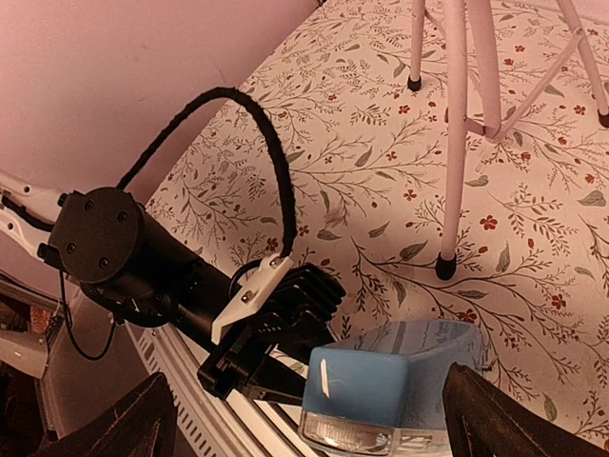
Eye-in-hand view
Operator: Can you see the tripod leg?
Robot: yes
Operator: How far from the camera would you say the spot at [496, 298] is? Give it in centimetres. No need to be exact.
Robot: roughly 25 cm
